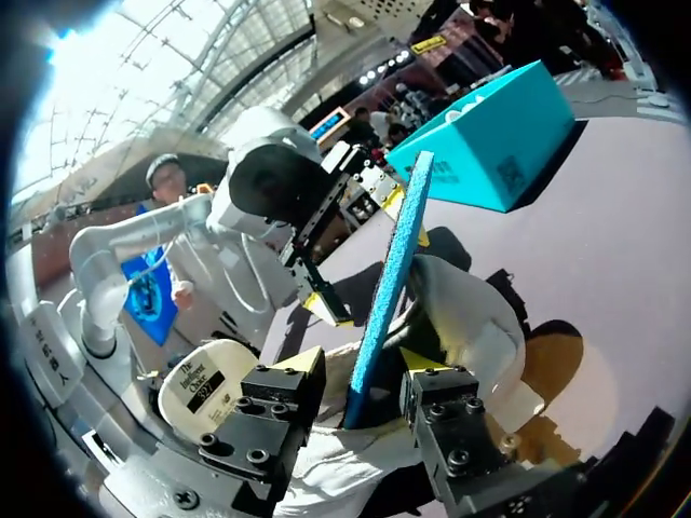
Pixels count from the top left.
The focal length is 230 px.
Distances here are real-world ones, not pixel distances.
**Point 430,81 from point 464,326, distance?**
241.1 inches.

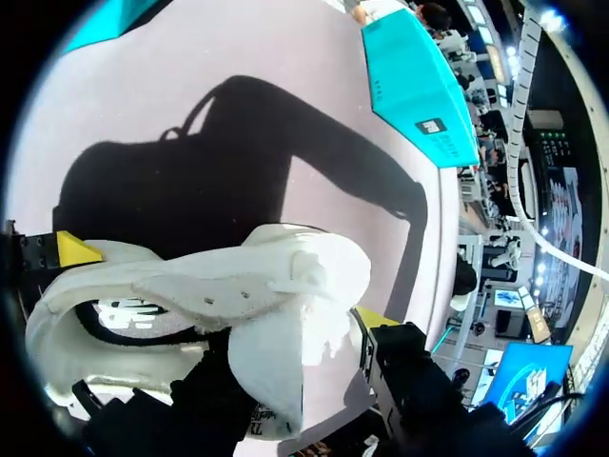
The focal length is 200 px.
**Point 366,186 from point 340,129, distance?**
3.5 inches.

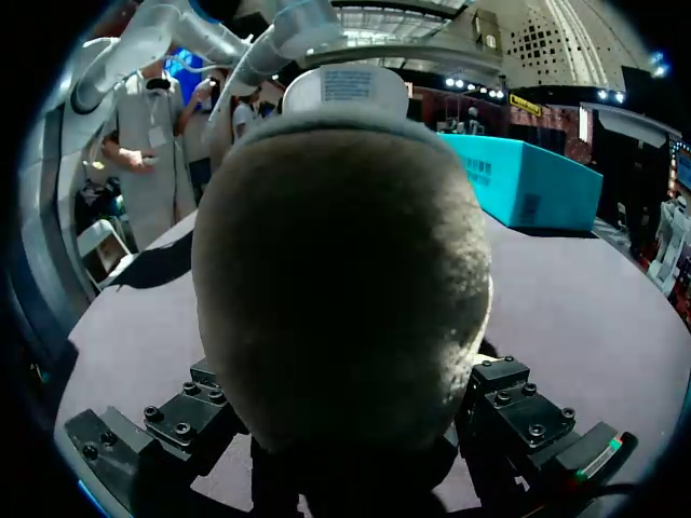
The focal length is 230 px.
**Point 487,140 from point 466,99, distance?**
213.3 inches.

